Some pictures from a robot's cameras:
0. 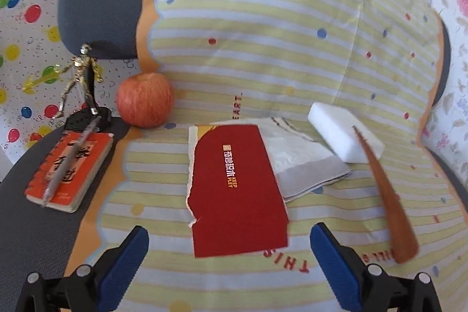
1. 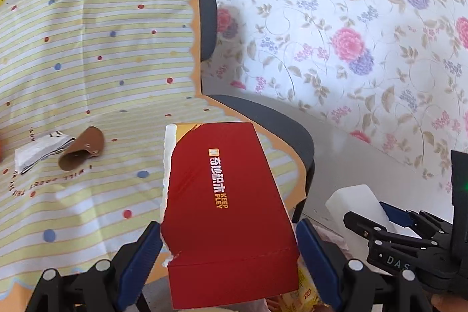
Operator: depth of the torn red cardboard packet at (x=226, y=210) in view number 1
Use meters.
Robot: around 0.122 m
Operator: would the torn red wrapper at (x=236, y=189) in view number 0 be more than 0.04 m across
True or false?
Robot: true
